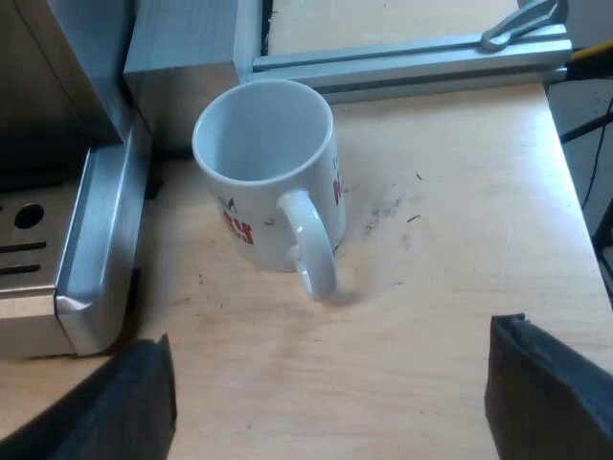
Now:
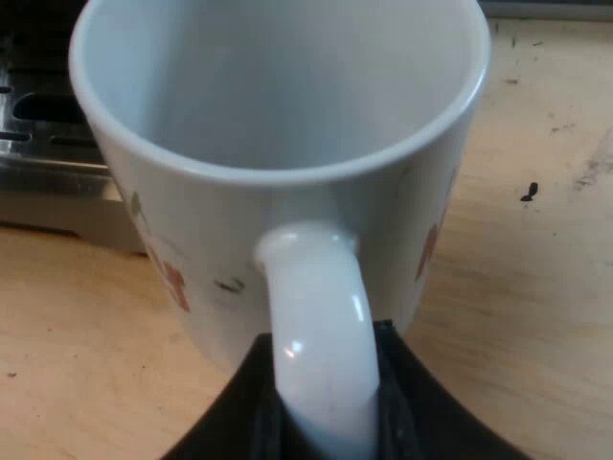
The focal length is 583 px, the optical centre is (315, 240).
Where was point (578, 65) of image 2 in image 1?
[355, 138]
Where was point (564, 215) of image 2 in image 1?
[361, 253]
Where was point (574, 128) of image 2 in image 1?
[359, 187]
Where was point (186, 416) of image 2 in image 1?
out of view
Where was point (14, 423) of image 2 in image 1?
out of view
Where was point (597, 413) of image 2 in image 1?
[402, 392]
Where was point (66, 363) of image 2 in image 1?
out of view
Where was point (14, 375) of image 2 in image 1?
out of view
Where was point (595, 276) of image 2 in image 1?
[387, 294]
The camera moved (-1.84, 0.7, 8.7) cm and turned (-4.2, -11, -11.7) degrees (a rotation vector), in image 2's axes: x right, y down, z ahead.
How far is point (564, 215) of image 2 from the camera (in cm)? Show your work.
Match in image 1: (361, 253)
Lens distortion: small
With the camera's turn undone = (361, 253) rotated by (4.2, 11, 11.7) degrees = (477, 231)
Disparity in x = 477 - 564 = -87 px
Pixels from centre = 477 - 315 = 162 px
Depth = (focal length × move right - pixels from centre × move ahead) / disparity = (583 × (-1.84) - 162 × 8.7) / (-87) = (-1072.72 - 1409.4) / (-87) = -2482.12 / (-87) = 28.5 cm
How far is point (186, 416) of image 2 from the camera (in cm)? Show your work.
Match in image 1: out of view, so can't triangulate
Depth ≈ 27.4 cm
